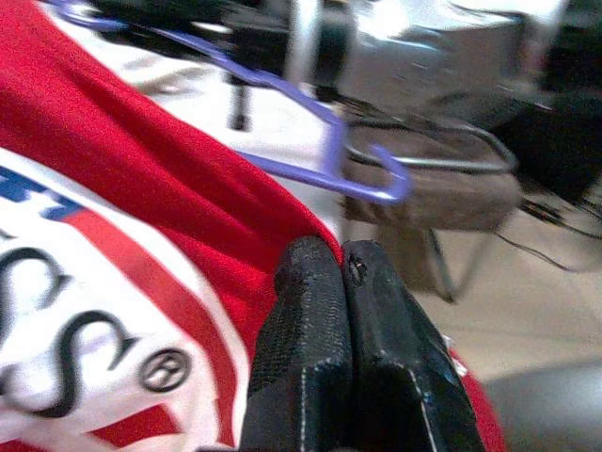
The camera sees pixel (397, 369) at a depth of 6 cm.
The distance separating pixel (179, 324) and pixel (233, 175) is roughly 7 cm.
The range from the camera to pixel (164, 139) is 11 cm.
